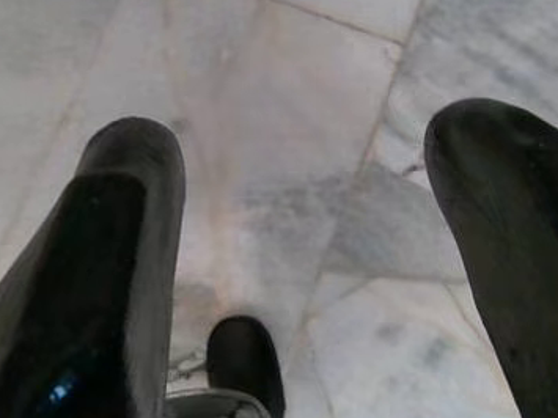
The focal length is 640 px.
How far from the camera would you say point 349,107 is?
669 millimetres

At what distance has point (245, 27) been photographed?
676 mm

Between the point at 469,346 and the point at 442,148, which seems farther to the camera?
the point at 469,346

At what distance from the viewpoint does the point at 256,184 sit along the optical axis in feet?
2.166

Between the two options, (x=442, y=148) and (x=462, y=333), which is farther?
(x=462, y=333)

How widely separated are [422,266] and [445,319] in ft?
0.183

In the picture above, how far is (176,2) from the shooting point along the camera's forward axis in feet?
2.220

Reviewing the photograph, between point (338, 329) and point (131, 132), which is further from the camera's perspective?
point (338, 329)

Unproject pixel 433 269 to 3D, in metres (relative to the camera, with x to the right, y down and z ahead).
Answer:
(0.153, 0.059, 0.655)

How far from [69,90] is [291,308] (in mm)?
330

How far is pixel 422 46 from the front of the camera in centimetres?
67.8

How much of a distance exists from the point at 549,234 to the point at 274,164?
59.5 centimetres

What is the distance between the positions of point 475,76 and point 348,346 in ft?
1.025

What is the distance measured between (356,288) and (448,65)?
25.7 cm

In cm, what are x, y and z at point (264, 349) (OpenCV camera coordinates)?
(-1.5, 13.3, 62.4)

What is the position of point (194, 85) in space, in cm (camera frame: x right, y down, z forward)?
(-9.2, -13.3, 66.9)

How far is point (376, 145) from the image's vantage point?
66.5cm

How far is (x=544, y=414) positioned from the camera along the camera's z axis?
0.076m

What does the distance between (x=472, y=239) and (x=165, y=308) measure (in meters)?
0.044

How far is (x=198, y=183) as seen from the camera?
0.660 metres

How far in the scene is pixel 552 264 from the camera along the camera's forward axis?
7.0 centimetres
